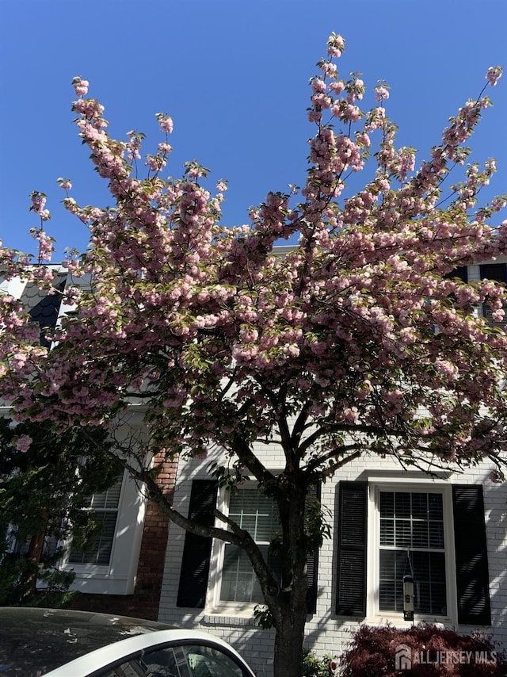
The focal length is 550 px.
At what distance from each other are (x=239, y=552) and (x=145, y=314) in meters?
4.90

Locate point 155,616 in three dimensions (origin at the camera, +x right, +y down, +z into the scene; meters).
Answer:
(-1.49, 4.23, 8.46)

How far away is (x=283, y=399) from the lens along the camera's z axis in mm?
6496

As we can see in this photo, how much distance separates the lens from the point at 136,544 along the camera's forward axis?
889 centimetres

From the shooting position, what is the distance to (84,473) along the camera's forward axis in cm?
790

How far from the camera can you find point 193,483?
9195 millimetres

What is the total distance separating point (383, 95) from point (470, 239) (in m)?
2.15

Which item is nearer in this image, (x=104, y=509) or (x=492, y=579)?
(x=492, y=579)

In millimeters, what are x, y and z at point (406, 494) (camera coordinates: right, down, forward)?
(2374, 2411, 8594)

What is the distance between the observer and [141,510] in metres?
9.13

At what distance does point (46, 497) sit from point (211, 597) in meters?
3.03

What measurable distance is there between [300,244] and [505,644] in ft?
19.3

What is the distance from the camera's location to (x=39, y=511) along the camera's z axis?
24.0ft

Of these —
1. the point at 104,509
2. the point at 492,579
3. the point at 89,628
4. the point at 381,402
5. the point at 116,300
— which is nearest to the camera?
the point at 89,628

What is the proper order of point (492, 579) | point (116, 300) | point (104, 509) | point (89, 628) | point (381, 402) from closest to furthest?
point (89, 628) → point (116, 300) → point (381, 402) → point (492, 579) → point (104, 509)

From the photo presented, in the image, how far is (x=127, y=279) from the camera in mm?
5859

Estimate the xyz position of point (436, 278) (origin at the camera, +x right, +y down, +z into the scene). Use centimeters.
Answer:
(179, -58, 543)

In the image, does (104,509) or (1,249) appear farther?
(104,509)

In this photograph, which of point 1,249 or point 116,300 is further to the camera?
point 1,249

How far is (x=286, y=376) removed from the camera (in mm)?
6008

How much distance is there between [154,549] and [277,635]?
144 inches

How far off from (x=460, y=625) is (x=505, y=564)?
1.03 meters

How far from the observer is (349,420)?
615cm
